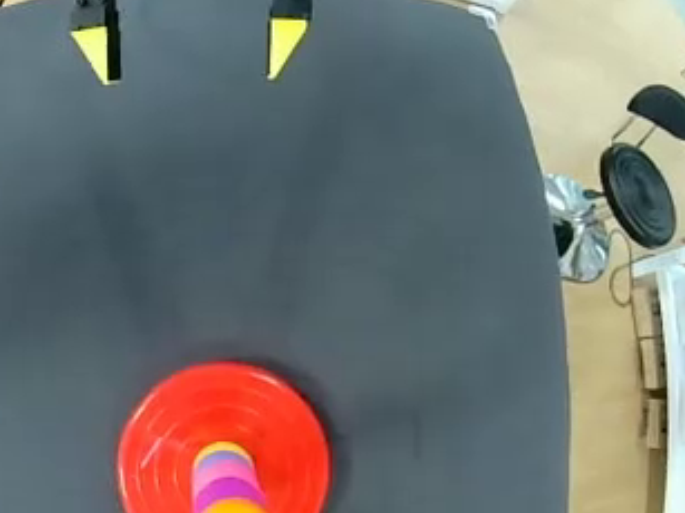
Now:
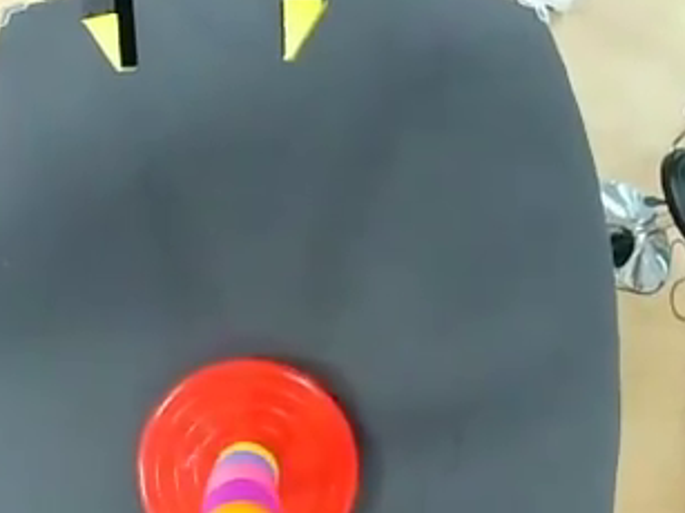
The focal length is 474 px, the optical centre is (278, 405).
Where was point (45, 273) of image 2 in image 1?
[12, 284]
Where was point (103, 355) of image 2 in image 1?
[75, 365]
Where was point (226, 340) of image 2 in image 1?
[196, 345]
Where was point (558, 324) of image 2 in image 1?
[510, 318]
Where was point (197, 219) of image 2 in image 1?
[163, 228]
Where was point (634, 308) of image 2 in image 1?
[576, 297]
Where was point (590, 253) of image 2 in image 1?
[537, 248]
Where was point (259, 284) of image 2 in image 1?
[226, 290]
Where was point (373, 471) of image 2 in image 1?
[343, 464]
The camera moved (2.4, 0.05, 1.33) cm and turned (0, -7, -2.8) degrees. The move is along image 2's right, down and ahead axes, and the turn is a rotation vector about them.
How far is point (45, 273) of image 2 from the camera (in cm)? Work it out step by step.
Same point in image 1: (12, 284)
Lens distortion: too large to triangulate
Estimated depth ≈ 37.5 cm
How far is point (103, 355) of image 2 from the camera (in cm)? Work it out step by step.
Same point in image 1: (75, 365)
Lens distortion: too large to triangulate
Estimated depth ≈ 37.4 cm
